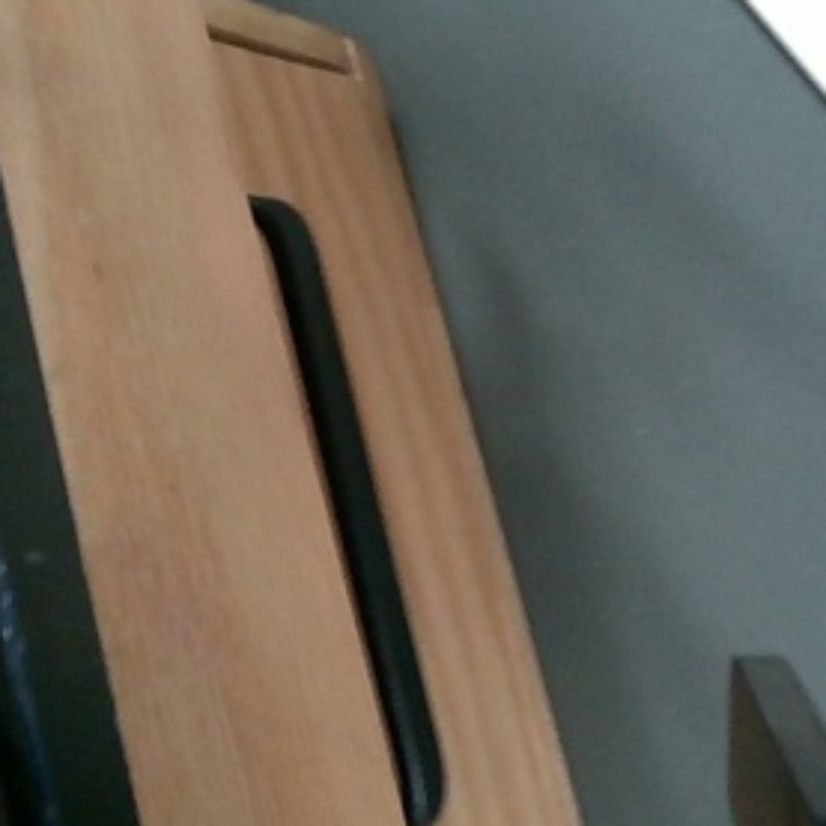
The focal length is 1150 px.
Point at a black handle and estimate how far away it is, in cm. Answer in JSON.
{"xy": [290, 240], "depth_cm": 30.0}
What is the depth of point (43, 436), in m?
0.132
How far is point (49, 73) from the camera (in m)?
0.212
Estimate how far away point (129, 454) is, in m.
0.198
